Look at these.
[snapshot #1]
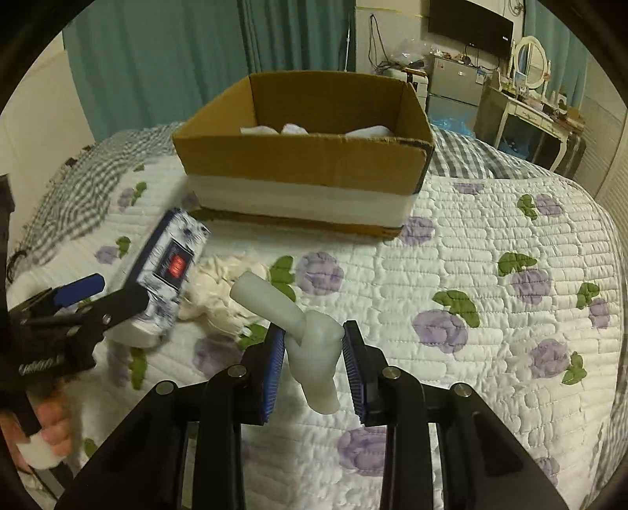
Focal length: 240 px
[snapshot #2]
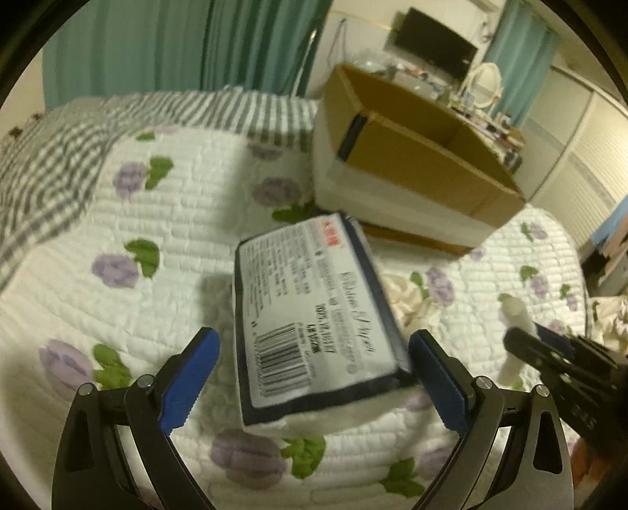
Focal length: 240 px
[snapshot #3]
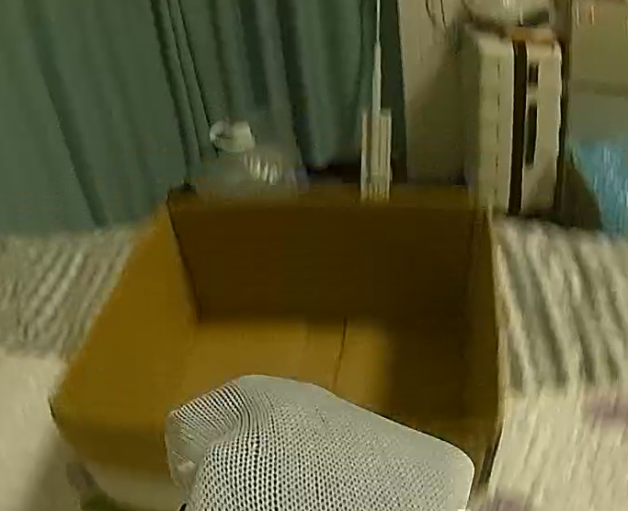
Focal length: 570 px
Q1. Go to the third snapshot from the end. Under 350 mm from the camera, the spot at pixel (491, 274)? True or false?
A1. true

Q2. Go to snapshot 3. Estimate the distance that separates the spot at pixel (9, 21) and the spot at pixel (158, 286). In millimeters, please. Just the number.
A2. 1307

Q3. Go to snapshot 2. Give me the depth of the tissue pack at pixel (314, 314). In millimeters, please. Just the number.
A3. 103

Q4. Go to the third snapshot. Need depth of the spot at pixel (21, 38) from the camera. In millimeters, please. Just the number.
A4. 1312

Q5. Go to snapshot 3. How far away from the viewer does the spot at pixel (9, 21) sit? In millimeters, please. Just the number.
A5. 1258

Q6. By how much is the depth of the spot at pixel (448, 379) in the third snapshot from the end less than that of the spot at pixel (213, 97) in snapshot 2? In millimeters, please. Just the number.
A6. 186

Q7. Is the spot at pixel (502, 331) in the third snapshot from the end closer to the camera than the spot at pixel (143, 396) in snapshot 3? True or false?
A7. true

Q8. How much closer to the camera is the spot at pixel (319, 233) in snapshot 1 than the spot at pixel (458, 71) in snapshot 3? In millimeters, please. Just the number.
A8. 1714

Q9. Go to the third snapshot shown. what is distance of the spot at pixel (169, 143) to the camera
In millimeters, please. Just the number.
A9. 2159

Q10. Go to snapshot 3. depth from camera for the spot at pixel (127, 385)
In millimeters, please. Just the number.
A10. 320

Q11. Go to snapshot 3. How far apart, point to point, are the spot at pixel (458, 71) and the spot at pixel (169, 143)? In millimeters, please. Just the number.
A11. 1112

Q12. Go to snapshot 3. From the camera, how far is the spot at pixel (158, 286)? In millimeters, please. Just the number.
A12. 371

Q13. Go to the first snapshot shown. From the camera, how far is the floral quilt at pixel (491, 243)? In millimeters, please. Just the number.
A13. 203

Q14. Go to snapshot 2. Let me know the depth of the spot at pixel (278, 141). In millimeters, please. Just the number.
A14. 277

